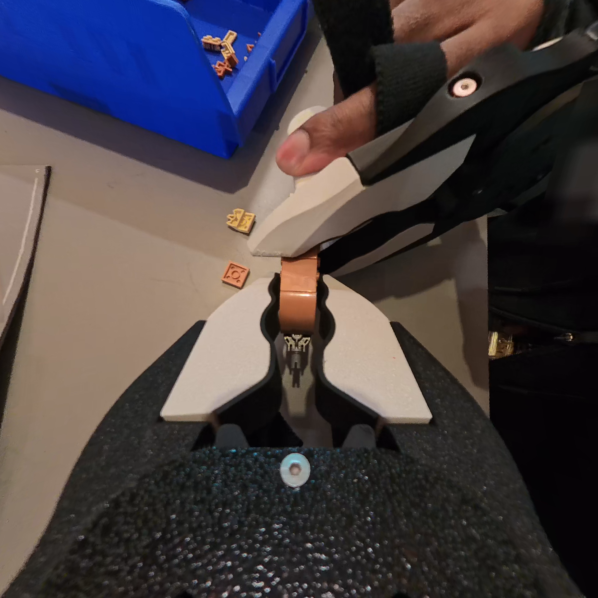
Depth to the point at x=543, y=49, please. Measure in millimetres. Approximately 72 millimetres
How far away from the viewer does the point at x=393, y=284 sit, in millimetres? Approximately 199 millimetres
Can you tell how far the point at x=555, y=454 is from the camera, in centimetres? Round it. Approximately 17 centimetres
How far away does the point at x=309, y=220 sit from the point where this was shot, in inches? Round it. Approximately 4 inches
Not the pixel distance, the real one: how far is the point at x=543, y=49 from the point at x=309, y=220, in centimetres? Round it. Approximately 8 centimetres
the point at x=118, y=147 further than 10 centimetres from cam Yes
